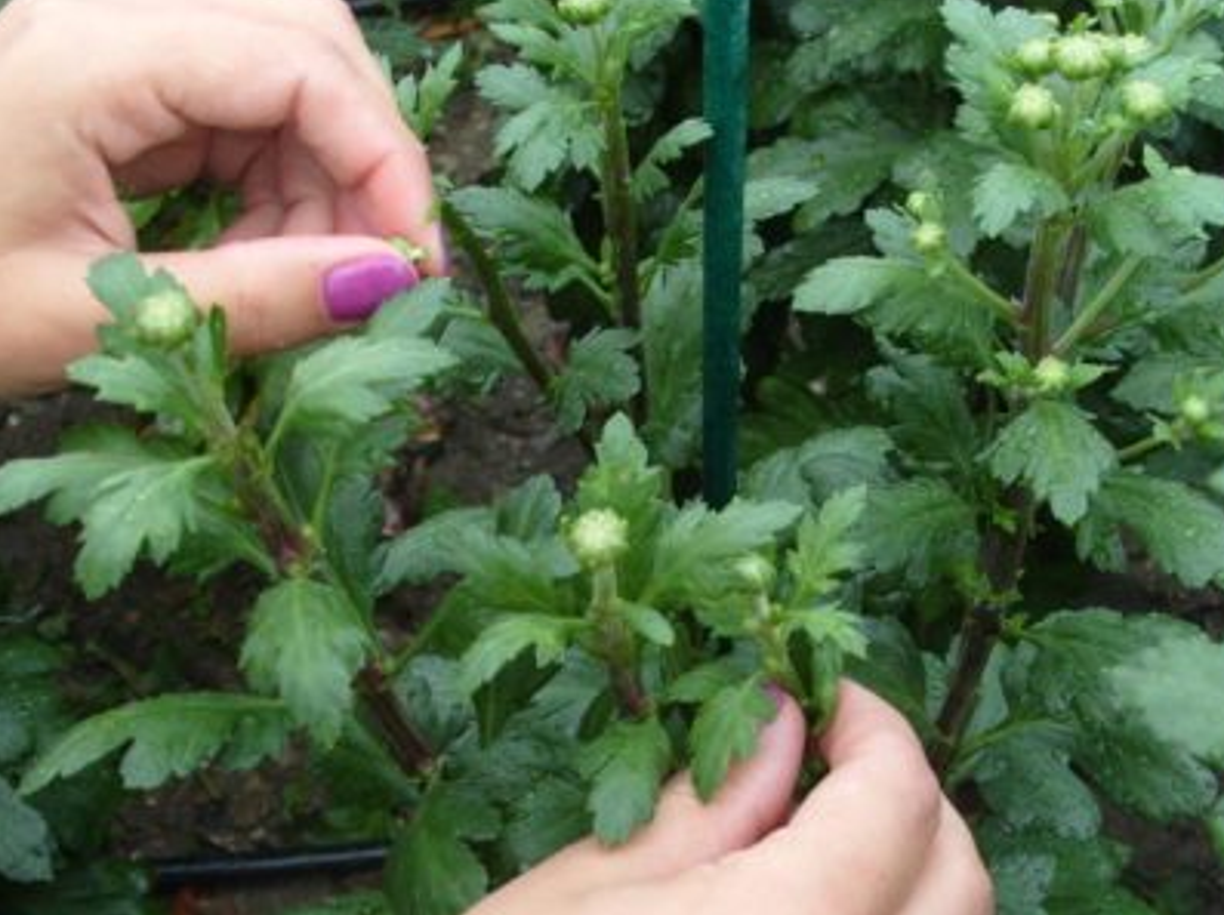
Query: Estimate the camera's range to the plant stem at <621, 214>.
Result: Approx. 77.7 centimeters
